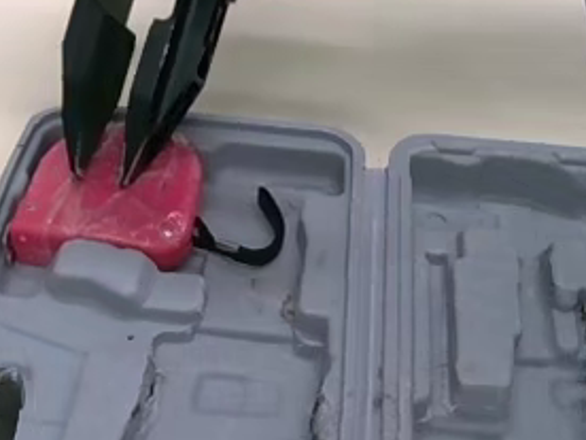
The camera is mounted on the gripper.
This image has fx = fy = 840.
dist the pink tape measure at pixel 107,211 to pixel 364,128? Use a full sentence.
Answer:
Pixel 364,128 lies at a distance from the pink tape measure at pixel 107,211 of about 114 mm.
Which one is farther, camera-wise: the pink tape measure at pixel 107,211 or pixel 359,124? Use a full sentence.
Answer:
Of the pair the pink tape measure at pixel 107,211 and pixel 359,124, the one farther out is pixel 359,124.
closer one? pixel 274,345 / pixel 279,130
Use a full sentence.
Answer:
Between pixel 279,130 and pixel 274,345, the nearer to the camera turns out to be pixel 274,345.
